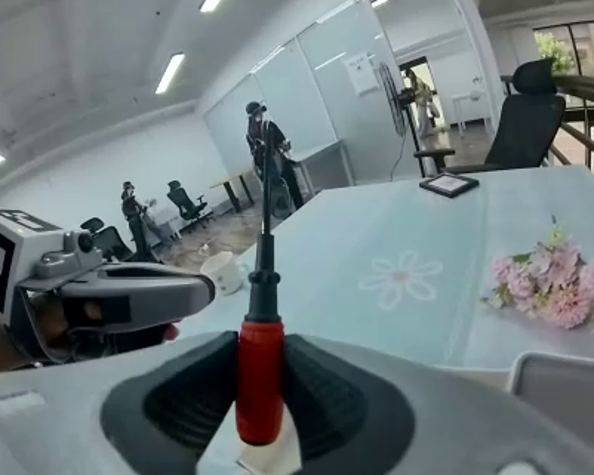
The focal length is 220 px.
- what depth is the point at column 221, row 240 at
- Measured from the camera, the point at column 221, row 240 is 340.5 centimeters away.
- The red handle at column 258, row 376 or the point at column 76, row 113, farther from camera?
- Comparing the point at column 76, row 113 and the red handle at column 258, row 376, the more distant object is the point at column 76, row 113.
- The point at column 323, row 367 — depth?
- The camera sees the point at column 323, row 367 at a depth of 8.0 centimeters.
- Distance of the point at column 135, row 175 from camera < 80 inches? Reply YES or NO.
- NO
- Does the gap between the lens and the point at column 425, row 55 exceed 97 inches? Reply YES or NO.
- YES
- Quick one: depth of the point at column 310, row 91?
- The estimated depth of the point at column 310, row 91 from the camera is 283.1 centimeters.
